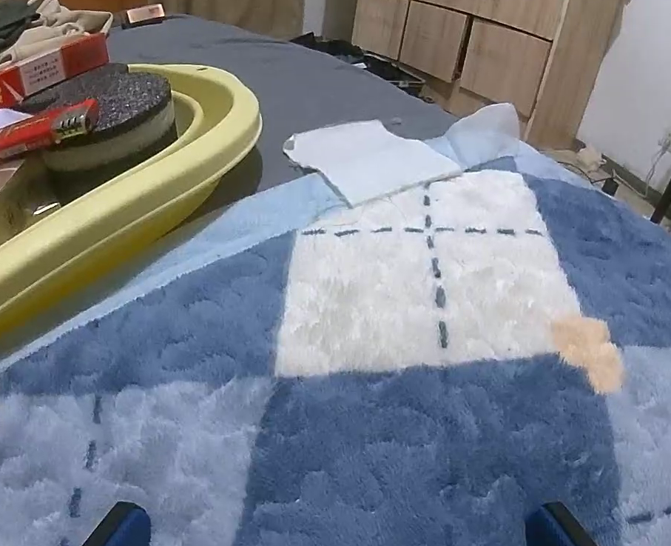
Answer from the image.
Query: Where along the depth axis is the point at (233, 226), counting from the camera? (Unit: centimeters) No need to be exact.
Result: 19 centimetres
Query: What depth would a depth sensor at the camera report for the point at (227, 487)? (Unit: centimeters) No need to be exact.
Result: 11 centimetres
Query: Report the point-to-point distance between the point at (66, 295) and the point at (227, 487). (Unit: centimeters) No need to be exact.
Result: 11 centimetres
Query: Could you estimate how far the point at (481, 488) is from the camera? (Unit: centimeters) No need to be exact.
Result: 11 centimetres
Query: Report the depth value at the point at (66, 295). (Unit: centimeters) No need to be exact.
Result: 17 centimetres
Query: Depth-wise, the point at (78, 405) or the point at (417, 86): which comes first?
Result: The point at (78, 405)
